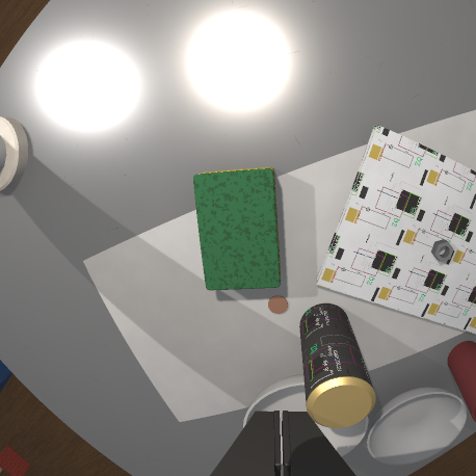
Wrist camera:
For this frame, decide whether the end effector is aligned with the sponge to within 1.6 centimetres. (Y/N)
=> N
Is the book higher or lower than the gripper's aim point in the wrist camera, and by what distance?
=> 3.2 centimetres up
Should the arm shift up or down, in the image from its camera, to be aimed at the spot at x=445, y=131?
=> up
Distance from the jaw tips to the bowl seen at x=416, y=425 along the approach axis?
=> 22.8 centimetres
How far must you still advance to be level with the book?
=> 22.2 centimetres
